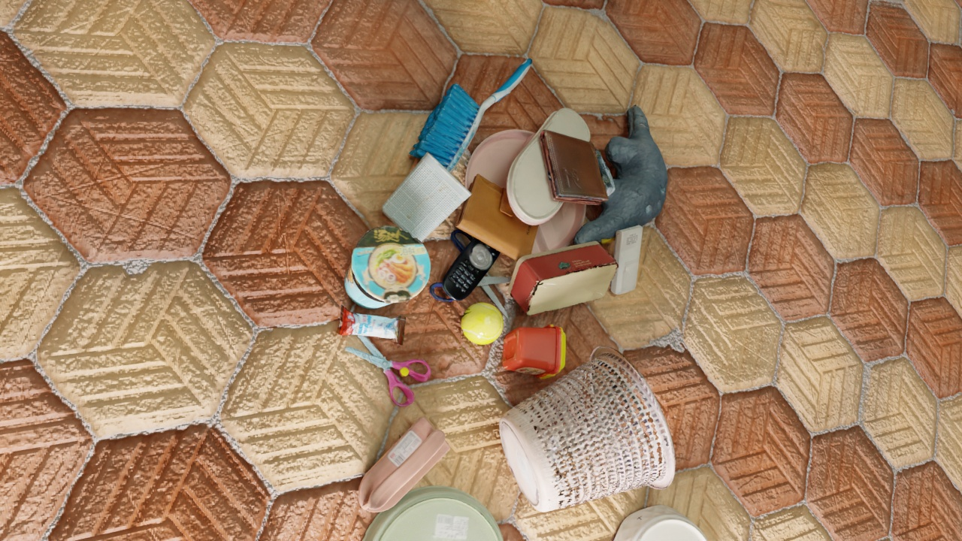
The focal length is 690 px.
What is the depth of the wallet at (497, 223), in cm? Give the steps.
Opposite edges: (465, 201), (534, 240)
True span ≈ 12.8 cm
Span in the image = √((534 - 465)² + (240 - 201)²) = 79 px
Distance from the camera = focal length × true span / span in the image = 690 × 12.8 / 79 = 111.8 cm
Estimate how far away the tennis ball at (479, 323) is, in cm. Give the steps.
Opposite edges: (460, 323), (504, 323)
True span ≈ 6.8 cm
Span in the image = 504 - 460 = 44 px
Distance from the camera = focal length × true span / span in the image = 690 × 6.8 / 44 = 106.6 cm
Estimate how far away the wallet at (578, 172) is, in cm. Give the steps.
Opposite edges: (567, 135), (567, 202)
True span ≈ 10.9 cm
Span in the image = 202 - 135 = 67 px
Distance from the camera = focal length × true span / span in the image = 690 × 10.9 / 67 = 112.3 cm
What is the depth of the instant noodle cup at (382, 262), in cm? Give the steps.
Opposite edges: (346, 273), (430, 273)
True span ≈ 12.0 cm
Span in the image = 430 - 346 = 84 px
Distance from the camera = focal length × true span / span in the image = 690 × 12.0 / 84 = 98.6 cm
